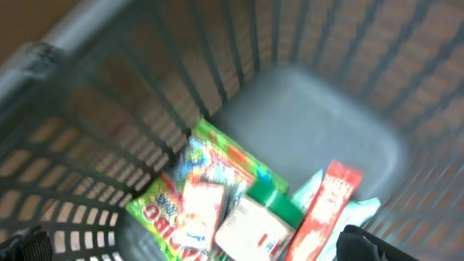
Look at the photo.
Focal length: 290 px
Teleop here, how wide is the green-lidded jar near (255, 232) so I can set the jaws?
63mm.
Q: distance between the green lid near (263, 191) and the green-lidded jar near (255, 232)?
45mm.
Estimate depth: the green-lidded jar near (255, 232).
291mm.
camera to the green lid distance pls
312mm.
